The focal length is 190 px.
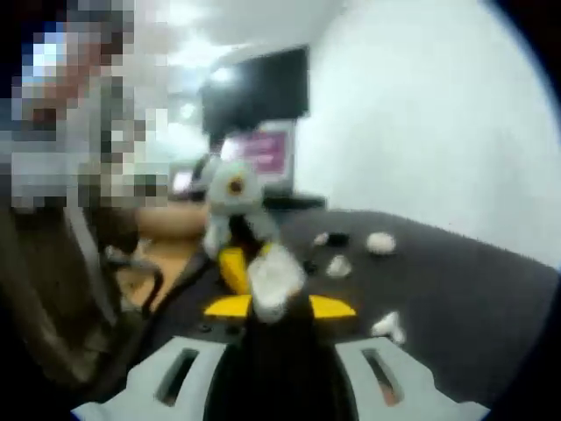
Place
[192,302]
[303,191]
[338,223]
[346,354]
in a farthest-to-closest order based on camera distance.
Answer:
[303,191], [338,223], [192,302], [346,354]

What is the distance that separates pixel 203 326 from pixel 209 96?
1139 mm

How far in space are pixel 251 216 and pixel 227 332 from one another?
0.664 ft

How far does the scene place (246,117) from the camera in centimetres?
79.9

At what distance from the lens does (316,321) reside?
0.08 m

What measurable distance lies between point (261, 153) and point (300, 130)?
152.0 centimetres

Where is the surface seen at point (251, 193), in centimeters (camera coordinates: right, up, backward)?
(-4.0, 2.4, -25.1)

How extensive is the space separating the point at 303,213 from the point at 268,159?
30.2cm

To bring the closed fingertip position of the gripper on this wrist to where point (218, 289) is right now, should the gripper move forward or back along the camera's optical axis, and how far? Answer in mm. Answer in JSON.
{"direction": "forward", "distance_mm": 62}

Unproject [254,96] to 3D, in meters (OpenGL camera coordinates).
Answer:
(-0.122, 0.542, -0.749)

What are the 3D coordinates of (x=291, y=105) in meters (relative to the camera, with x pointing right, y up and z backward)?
(0.045, 0.440, -0.685)

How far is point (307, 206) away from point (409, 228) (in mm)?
991

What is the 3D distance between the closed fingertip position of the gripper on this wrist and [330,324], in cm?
5.7

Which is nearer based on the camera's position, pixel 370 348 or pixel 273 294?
pixel 370 348

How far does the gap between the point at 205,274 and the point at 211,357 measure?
0.19 metres

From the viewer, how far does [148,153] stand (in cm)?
227.2

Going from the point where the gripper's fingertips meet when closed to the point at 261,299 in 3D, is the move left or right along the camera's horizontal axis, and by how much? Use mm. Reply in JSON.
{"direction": "left", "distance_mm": 26}

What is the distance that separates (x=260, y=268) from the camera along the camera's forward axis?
0.532ft

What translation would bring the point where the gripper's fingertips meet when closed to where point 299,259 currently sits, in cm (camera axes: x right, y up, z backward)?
(1.8, -1.9, -15.5)

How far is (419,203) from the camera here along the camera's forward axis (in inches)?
22.19

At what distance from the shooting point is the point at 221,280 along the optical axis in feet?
0.69

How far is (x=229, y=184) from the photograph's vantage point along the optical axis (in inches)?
9.38

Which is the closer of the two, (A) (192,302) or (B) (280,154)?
(A) (192,302)

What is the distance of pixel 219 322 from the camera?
0.07 metres

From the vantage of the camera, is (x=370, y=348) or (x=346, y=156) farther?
(x=346, y=156)

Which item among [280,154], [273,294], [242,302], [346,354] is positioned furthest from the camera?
[280,154]

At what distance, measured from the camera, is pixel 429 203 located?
1.668 feet
